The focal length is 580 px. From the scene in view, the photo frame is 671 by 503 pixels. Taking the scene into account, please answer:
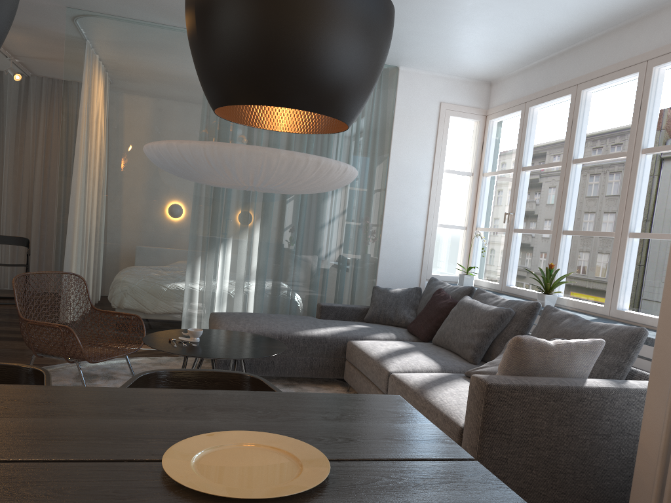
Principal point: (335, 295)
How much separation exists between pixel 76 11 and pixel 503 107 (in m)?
3.75

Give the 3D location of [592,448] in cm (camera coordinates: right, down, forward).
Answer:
(113, 67, 254)

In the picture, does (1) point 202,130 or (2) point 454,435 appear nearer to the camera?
(2) point 454,435

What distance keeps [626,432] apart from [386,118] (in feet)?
12.3

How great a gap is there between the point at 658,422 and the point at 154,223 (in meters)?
4.14

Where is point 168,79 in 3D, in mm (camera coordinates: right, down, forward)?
(-1424, -1834, 4929)

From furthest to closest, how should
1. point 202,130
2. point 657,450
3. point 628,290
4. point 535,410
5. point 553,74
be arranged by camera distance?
point 628,290
point 202,130
point 553,74
point 535,410
point 657,450

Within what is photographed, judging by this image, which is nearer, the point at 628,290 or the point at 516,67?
the point at 516,67

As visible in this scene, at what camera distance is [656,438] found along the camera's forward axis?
2.23 m

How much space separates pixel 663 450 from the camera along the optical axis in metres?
2.15

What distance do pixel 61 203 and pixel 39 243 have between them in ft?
10.2

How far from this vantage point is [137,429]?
4.59 ft

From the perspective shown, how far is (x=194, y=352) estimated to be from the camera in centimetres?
316

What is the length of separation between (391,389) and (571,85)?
279 centimetres

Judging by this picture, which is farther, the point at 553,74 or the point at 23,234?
the point at 23,234

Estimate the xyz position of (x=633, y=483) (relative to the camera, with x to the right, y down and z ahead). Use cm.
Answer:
(119, 76, 232)

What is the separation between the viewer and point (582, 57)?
432cm

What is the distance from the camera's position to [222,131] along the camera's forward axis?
200 inches

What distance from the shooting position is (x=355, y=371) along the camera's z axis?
4.12m

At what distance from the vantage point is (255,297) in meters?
5.35

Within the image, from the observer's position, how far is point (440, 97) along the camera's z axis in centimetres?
553

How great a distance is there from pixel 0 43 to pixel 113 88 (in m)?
4.16

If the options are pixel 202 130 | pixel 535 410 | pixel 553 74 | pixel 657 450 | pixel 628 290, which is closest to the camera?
pixel 657 450
